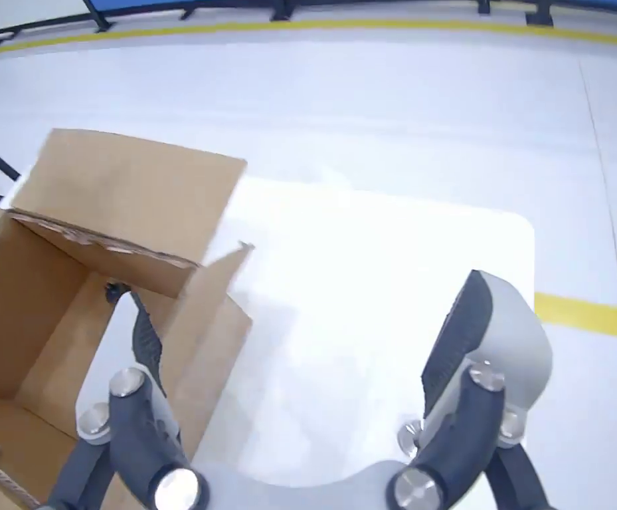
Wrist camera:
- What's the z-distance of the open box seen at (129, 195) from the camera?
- Approx. 14.0 in
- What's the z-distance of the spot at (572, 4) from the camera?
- Approx. 62.9 in
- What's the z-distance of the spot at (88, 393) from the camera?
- Approx. 3.2 in
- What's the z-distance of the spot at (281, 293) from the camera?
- Approx. 17.7 in
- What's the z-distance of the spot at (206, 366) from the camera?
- Approx. 13.7 in
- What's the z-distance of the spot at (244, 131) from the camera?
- Approx. 61.4 in
